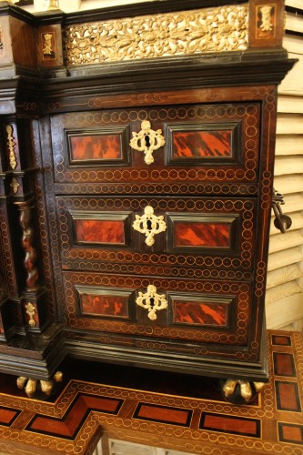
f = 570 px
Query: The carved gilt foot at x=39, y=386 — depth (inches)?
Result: 45.4
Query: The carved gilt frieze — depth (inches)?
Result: 39.3
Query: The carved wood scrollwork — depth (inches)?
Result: 43.9
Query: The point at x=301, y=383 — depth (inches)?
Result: 46.4
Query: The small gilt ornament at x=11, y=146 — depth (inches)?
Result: 41.8
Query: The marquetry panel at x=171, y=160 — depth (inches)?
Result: 40.6
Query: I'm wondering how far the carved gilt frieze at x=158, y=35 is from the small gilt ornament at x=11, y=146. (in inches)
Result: 13.3
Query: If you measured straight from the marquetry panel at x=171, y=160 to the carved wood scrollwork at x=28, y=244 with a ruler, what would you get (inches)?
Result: 12.9
